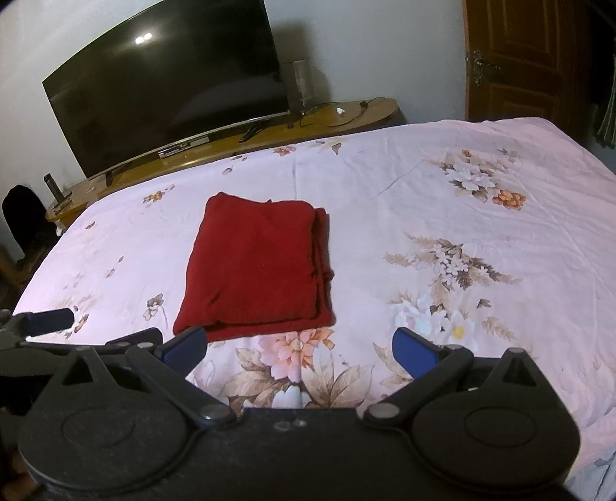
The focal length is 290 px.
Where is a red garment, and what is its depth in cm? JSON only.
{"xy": [256, 270], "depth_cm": 39.2}
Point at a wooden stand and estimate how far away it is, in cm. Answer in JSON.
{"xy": [347, 112], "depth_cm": 114.8}
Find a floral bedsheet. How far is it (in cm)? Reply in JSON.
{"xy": [443, 193], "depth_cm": 51.5}
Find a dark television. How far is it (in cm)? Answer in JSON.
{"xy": [166, 85], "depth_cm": 96.6}
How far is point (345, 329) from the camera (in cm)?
35.3
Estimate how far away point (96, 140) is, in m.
1.093
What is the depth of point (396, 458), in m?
0.042
